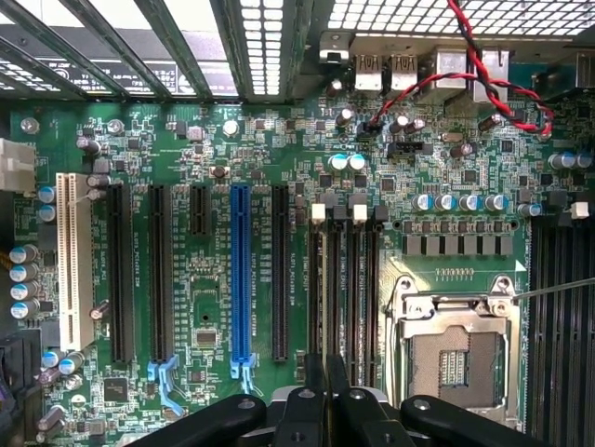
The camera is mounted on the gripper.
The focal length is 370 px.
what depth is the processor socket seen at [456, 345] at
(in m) About 0.201 m.
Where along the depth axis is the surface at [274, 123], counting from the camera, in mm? Close to 193 mm.
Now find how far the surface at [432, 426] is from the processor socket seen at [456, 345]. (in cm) 12.1 cm or so.
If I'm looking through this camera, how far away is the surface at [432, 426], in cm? It's roughly 9.4 cm from the lens.
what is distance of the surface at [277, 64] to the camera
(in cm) About 14.3 cm.
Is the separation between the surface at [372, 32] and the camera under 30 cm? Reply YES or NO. YES
